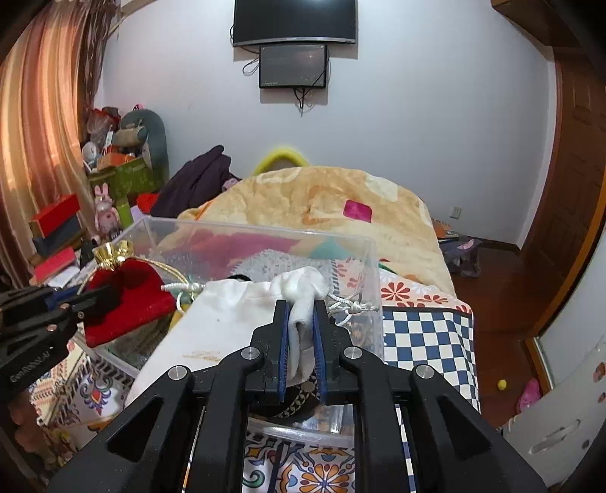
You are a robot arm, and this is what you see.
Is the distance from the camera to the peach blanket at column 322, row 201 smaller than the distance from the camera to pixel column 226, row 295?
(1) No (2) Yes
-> 1
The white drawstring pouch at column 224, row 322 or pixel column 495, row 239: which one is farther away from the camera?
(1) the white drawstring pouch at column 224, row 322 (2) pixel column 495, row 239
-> 2
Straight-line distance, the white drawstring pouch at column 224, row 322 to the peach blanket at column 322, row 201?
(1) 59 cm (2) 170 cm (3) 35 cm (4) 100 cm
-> 1
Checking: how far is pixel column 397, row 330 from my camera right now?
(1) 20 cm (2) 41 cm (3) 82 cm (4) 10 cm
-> 1
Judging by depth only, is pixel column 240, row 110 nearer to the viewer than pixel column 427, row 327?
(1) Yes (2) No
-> 2
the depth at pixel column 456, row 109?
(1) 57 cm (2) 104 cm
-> 2
